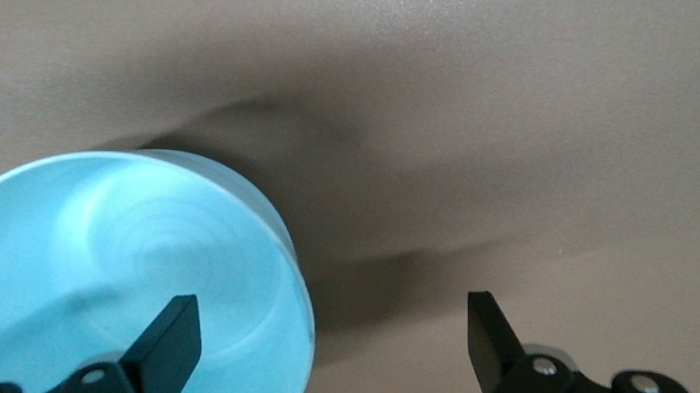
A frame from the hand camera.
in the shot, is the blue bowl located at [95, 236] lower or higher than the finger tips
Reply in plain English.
The blue bowl located at [95, 236] is higher in the shot.
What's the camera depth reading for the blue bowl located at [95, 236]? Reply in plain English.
I'd say 18.3cm.
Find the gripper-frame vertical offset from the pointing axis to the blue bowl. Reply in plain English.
Offset is 1.8cm up.
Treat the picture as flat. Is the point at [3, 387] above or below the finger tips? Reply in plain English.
The point at [3, 387] appears below the finger tips in the picture.
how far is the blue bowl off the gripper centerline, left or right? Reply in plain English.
For the blue bowl: 9.7cm left.
